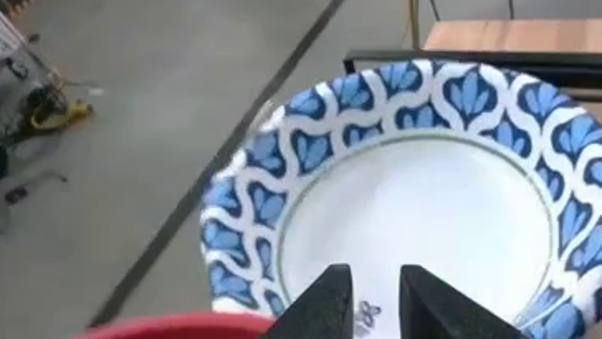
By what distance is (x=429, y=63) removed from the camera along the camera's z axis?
276 millimetres

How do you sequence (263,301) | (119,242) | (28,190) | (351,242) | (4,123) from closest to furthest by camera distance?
1. (263,301)
2. (351,242)
3. (119,242)
4. (28,190)
5. (4,123)

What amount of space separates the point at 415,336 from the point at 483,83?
199 millimetres

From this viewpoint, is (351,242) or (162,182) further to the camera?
(162,182)

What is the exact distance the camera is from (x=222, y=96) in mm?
2301

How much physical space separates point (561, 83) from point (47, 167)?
220.7 cm

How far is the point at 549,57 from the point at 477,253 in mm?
395

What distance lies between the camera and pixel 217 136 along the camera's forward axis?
211.4 cm

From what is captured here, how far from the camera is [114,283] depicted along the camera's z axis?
1720 millimetres

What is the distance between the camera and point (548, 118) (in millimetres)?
234

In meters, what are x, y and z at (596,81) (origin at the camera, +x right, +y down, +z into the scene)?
(0.292, -0.086, 0.517)

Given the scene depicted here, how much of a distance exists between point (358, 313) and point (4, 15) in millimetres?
3526

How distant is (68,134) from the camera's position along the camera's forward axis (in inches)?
95.69

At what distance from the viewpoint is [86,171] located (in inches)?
86.50

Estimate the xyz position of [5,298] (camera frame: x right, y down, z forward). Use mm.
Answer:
(-990, 435, 1818)

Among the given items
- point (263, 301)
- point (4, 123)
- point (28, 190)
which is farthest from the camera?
point (4, 123)

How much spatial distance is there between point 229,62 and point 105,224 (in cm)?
95.1

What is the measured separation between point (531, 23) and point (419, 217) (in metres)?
0.467

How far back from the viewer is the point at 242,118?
2.156m

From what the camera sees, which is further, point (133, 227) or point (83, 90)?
point (83, 90)

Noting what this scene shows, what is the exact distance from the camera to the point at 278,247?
0.862ft

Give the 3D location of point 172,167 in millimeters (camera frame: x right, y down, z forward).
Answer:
(-483, -4, 2057)
